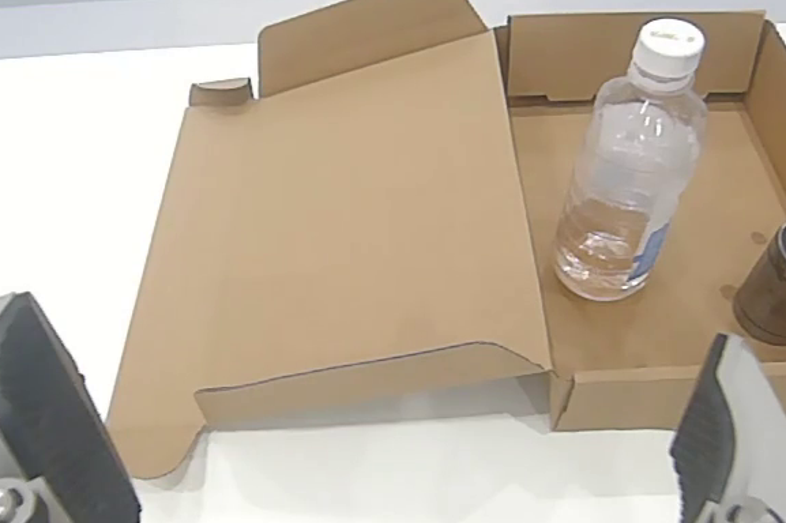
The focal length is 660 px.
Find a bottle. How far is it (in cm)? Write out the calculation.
Position in the image: (645, 132)
Endpoints: (583, 143), (690, 176)
Size in pixels = sqrt((690 - 583)^2 + (176 - 143)^2) = 112 px
Real size: about 5.7 cm
Depth = focal length * real size / size in pixels = 660 * 5.7 / 112 = 33.6 cm
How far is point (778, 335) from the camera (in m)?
0.404
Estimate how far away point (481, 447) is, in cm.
38.7
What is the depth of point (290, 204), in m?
0.473
